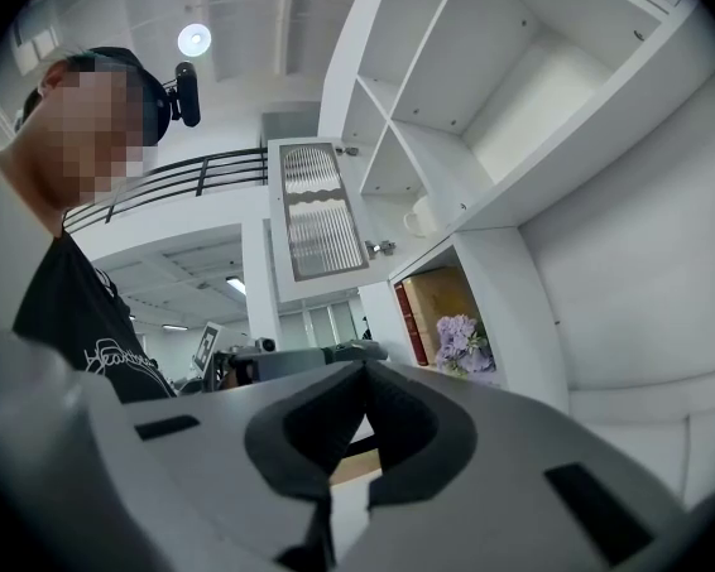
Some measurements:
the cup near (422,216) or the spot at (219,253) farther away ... spot at (219,253)
